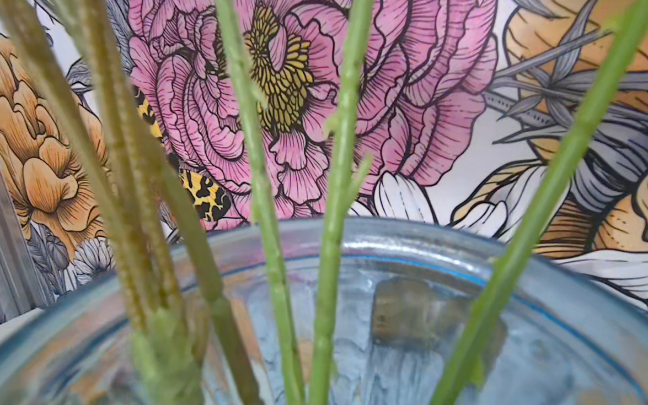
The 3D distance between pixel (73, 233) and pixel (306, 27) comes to 17 in.
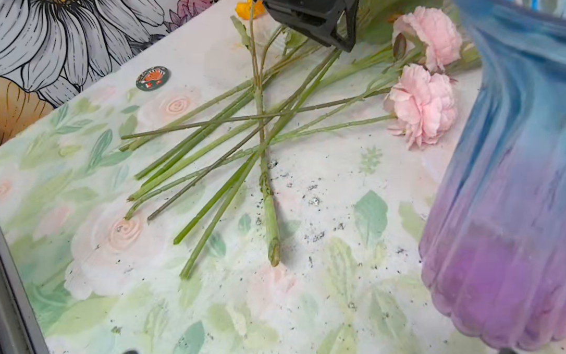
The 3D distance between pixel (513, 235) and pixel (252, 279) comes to 8 in.
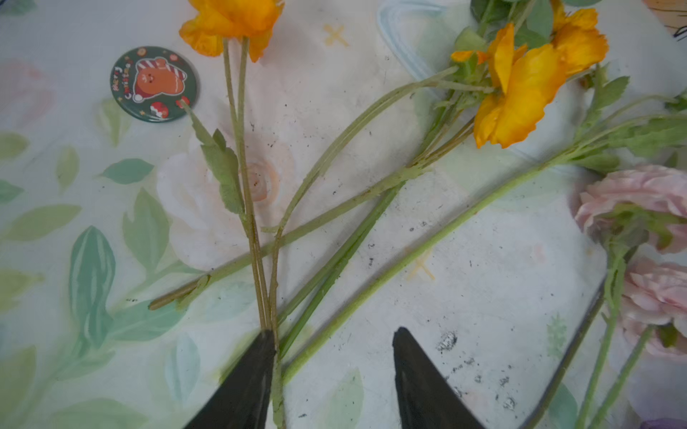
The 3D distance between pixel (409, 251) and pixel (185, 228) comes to 6 in.
